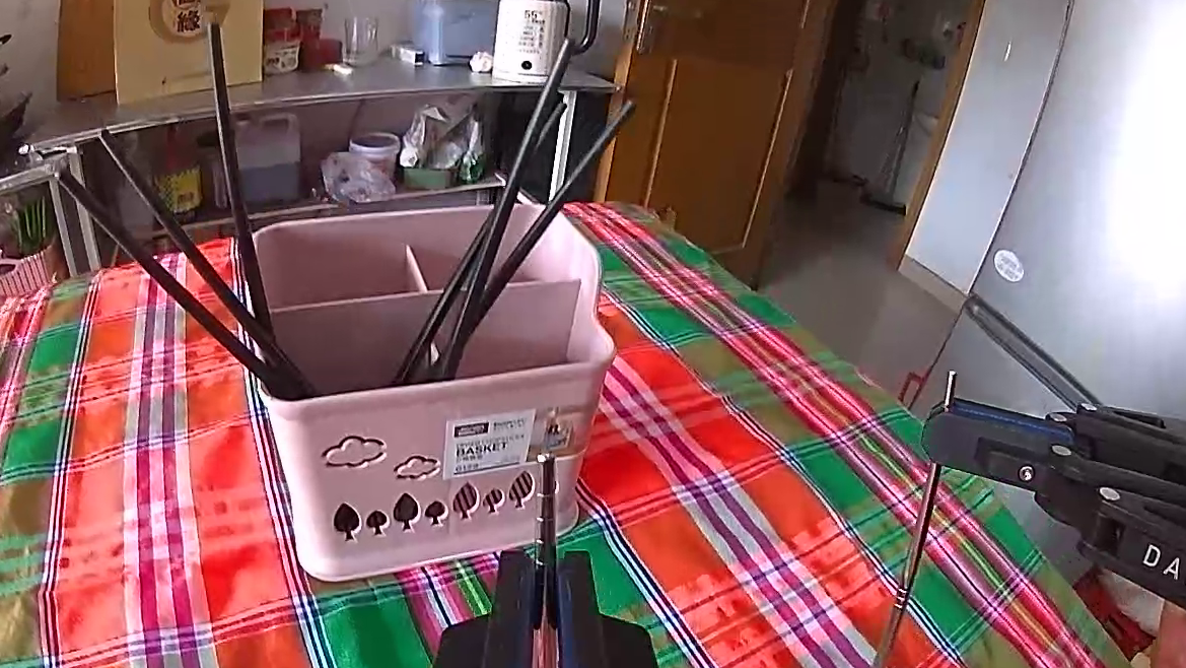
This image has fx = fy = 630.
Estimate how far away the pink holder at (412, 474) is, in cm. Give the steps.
True size ~ 13.7 cm
Opposite edges: (268, 406), (608, 367)
Apparent size = sqrt((608 - 268)**2 + (406 - 367)**2) = 342 px
Distance from the camera = focal length * true size / apparent size = 630 * 13.7 / 342 = 25.2 cm
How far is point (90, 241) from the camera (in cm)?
90.3
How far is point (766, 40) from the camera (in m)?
1.409
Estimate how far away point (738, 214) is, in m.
1.819
